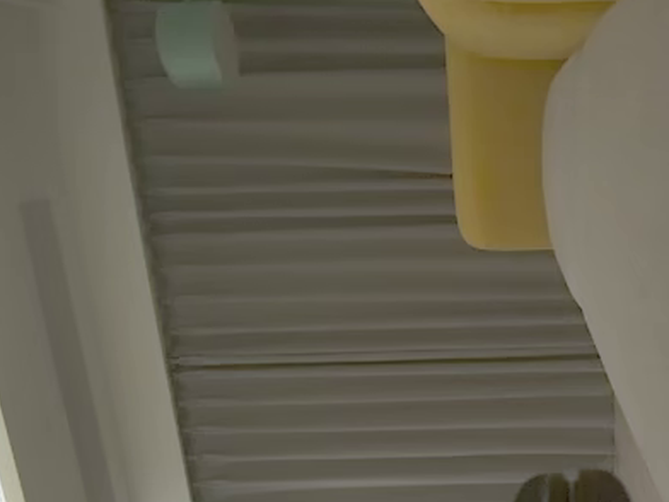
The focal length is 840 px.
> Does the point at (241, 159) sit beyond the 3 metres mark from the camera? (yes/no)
Yes
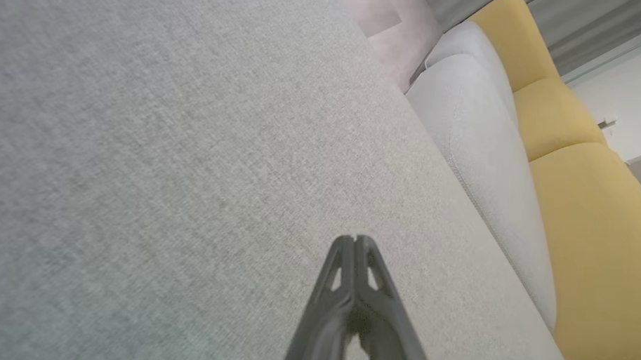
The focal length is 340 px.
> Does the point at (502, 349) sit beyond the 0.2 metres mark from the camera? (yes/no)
Yes
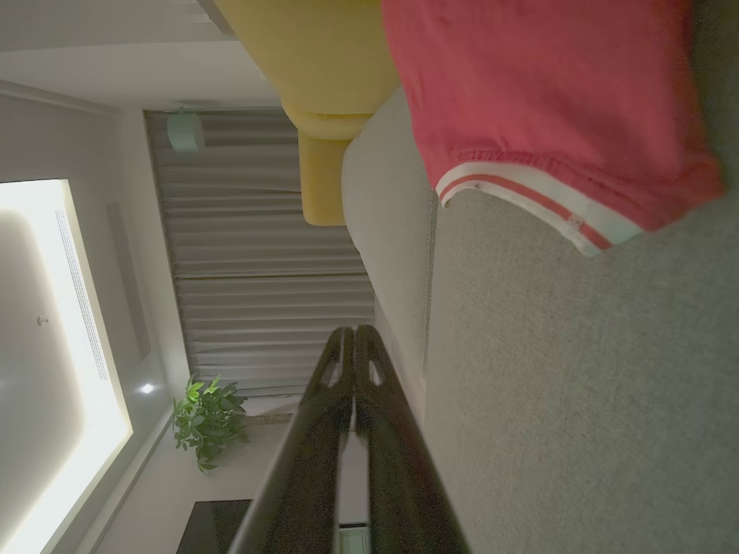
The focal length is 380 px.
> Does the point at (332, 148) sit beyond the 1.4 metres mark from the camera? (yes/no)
Yes
